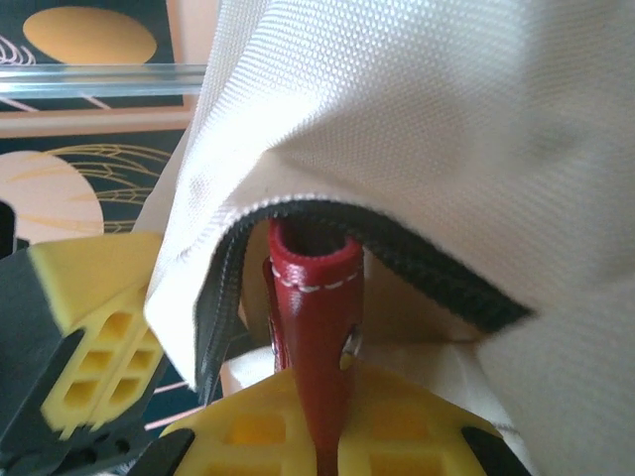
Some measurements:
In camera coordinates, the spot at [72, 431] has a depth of 4.8 in.
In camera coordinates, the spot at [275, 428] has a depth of 2.6 in.
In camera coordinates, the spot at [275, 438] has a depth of 2.5 in.
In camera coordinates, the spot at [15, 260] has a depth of 4.7 in.
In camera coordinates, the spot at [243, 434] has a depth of 2.5 in.
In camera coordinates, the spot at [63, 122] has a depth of 26.8 in.
